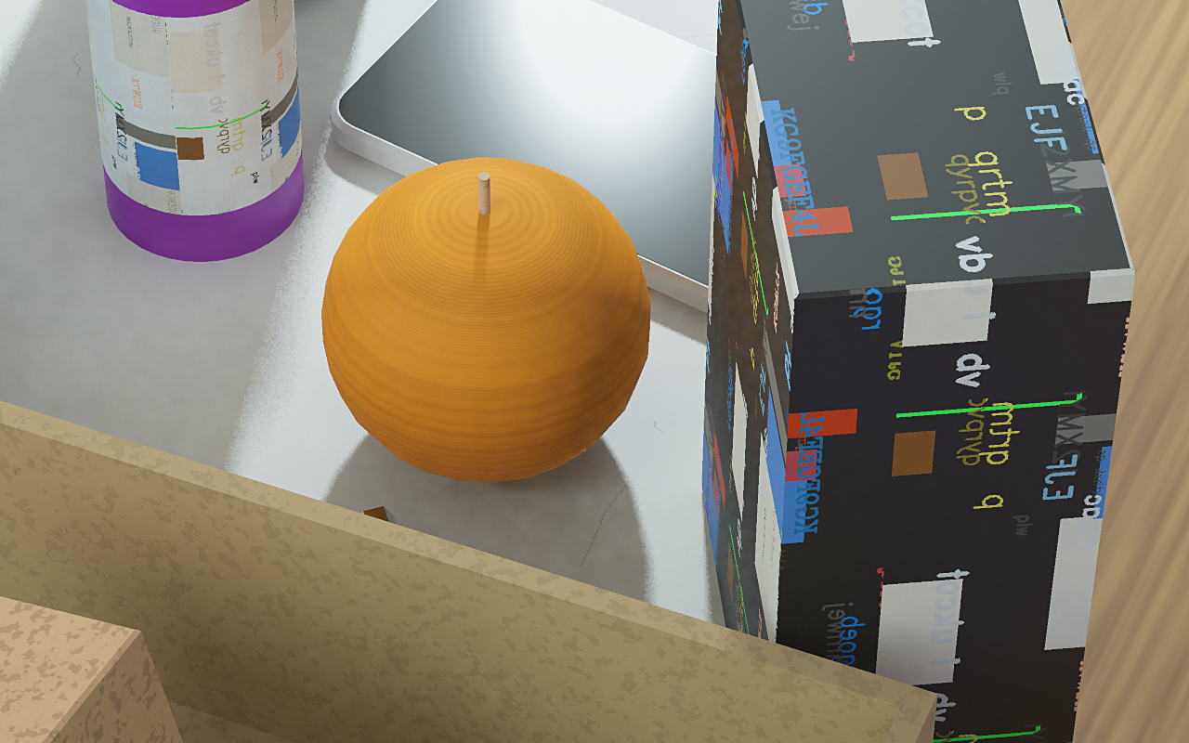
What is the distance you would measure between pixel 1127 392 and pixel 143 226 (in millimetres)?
227

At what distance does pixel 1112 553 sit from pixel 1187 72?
0.157 meters

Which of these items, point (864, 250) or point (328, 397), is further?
point (328, 397)

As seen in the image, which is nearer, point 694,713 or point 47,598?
point 694,713

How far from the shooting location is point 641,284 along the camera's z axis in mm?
940

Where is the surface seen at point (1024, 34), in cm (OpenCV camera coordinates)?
(8.0, -6.3, 82.1)

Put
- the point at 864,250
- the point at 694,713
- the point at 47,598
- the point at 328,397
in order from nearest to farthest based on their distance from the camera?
the point at 864,250 → the point at 694,713 → the point at 47,598 → the point at 328,397

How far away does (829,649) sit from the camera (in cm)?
84.5

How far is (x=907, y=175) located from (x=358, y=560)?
5.50 inches

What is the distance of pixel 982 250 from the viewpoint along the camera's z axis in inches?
30.77

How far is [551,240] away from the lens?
923 millimetres

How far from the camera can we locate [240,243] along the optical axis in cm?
100.6

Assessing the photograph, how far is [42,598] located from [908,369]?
21.2cm

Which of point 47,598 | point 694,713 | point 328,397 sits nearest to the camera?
point 694,713

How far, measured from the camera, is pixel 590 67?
104.1 cm

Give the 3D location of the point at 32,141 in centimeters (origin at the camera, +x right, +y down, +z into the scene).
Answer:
(-13.2, -5.4, 103.5)

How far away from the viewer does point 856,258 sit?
0.780 metres

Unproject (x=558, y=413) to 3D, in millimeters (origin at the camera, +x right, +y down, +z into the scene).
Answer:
(-8, 9, 925)

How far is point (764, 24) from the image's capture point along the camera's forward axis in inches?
32.38

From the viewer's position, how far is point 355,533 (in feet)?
2.789

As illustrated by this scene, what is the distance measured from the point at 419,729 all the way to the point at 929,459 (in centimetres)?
13.7
